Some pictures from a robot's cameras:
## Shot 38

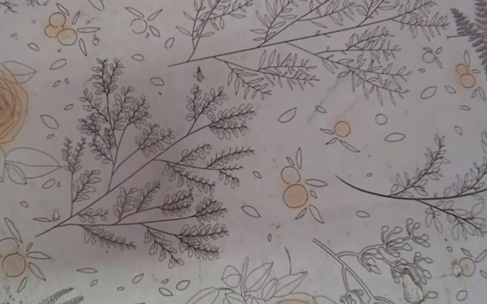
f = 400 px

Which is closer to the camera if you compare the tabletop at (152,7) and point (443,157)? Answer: the tabletop at (152,7)
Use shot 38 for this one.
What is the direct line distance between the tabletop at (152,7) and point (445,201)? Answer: approximately 181 mm
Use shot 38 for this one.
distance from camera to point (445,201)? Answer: approximately 237 mm
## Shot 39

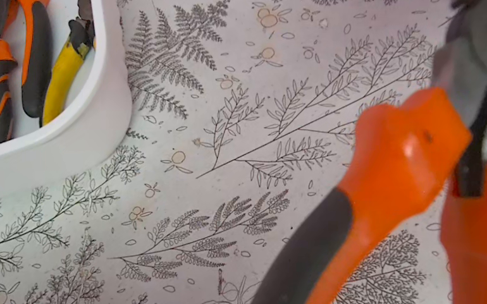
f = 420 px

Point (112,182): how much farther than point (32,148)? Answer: approximately 40 mm
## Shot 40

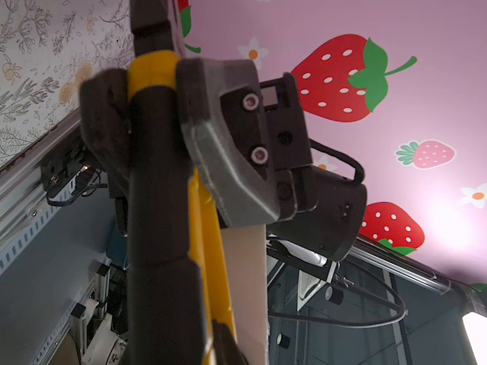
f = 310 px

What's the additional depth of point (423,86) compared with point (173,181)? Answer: approximately 521 mm
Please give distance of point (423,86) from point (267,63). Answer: approximately 273 mm
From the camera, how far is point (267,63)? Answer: approximately 605 mm
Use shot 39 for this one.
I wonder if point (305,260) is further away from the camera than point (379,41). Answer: no
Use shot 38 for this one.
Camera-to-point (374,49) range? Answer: approximately 244 mm
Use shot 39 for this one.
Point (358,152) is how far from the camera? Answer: approximately 74 mm
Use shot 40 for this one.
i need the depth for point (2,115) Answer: approximately 256 mm
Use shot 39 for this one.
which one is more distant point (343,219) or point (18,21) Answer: point (18,21)
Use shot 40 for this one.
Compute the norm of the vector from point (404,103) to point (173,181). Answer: approximately 638 mm
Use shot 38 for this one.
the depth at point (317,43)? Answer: approximately 234 mm
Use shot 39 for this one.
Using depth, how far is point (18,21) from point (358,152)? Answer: approximately 321 mm
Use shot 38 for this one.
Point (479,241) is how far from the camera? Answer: approximately 238 mm
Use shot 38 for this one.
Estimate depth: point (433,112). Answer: approximately 246 mm
